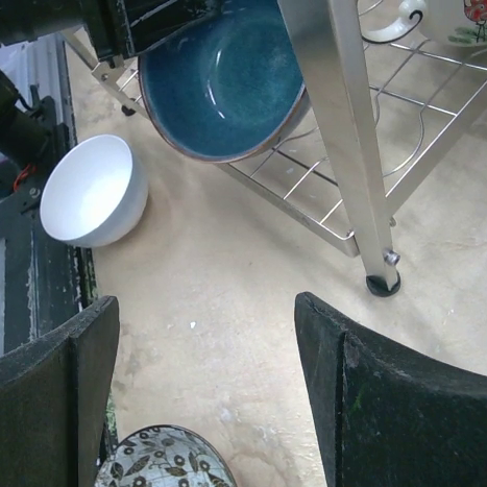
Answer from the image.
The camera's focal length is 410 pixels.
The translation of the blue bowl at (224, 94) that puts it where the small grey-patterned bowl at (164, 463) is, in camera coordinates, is 46mm left, 285mm down and 25mm back.
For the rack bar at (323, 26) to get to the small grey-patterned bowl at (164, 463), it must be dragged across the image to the left.
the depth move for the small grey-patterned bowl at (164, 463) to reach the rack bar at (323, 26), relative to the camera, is closer
